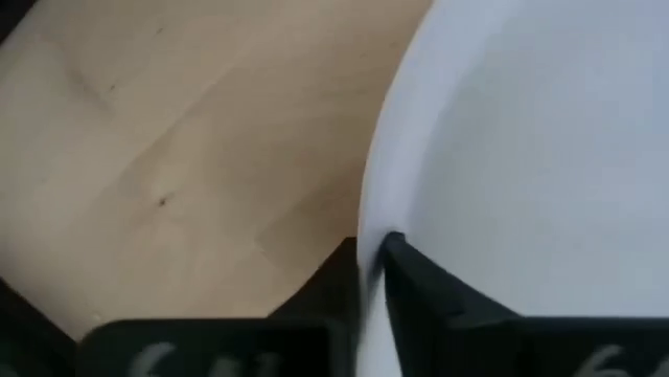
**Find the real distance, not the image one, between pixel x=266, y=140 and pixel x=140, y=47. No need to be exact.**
Roughly 43 mm.

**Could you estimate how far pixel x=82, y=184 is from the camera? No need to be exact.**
Roughly 106 mm.

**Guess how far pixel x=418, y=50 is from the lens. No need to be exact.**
Roughly 87 mm.

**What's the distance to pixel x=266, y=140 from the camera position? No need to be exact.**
Roughly 99 mm.

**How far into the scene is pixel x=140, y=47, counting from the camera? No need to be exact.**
Roughly 93 mm.

